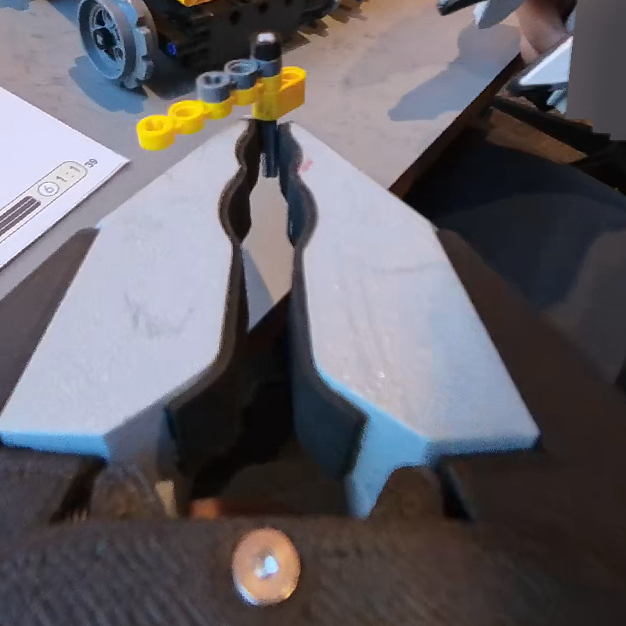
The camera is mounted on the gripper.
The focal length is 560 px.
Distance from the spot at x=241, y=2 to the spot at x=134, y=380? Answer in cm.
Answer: 18.3 cm
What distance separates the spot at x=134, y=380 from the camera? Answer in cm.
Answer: 7.3 cm
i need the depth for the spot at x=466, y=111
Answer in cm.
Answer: 25.4 cm
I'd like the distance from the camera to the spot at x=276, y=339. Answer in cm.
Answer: 18.1 cm
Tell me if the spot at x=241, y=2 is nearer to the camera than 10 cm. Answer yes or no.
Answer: no
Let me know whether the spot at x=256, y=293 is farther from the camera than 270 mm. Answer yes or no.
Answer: no
